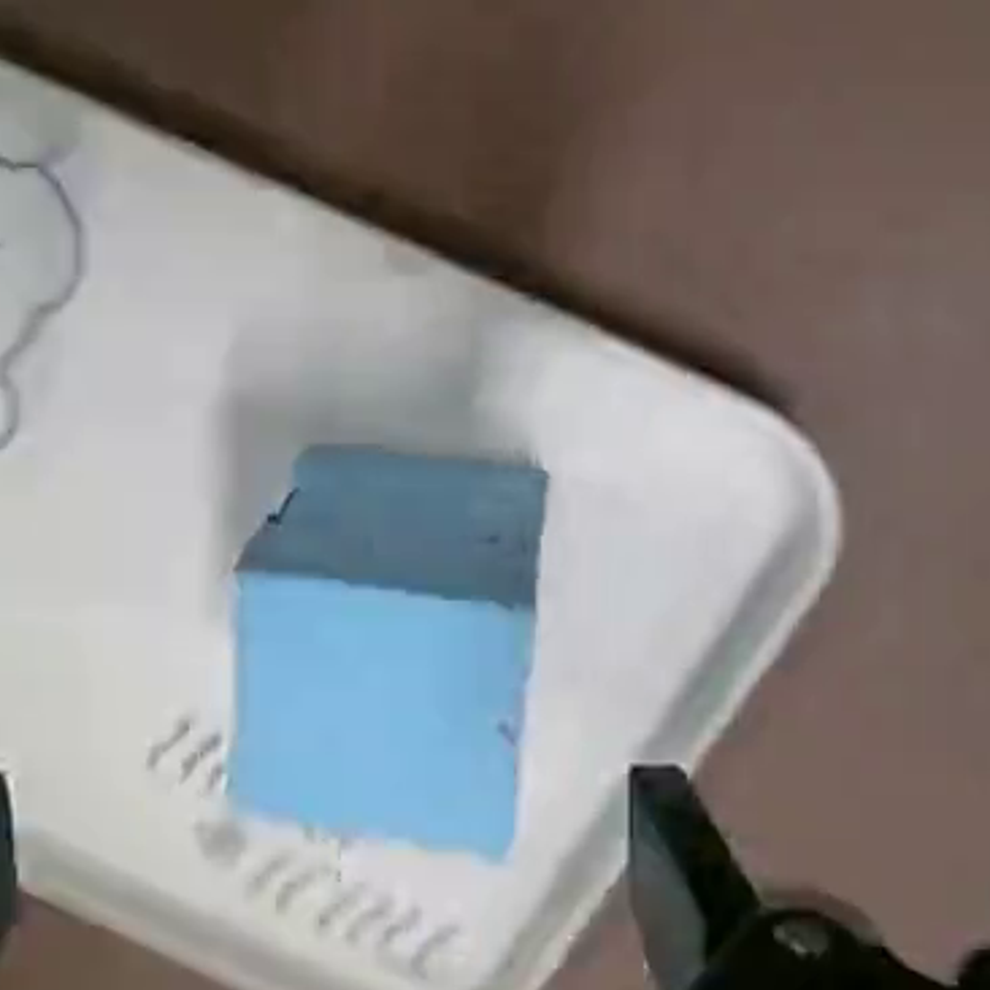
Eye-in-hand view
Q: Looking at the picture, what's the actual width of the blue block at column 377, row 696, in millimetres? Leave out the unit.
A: 59
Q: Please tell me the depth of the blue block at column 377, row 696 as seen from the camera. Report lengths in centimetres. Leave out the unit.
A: 21.0
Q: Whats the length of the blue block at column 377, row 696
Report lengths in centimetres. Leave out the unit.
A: 8.8
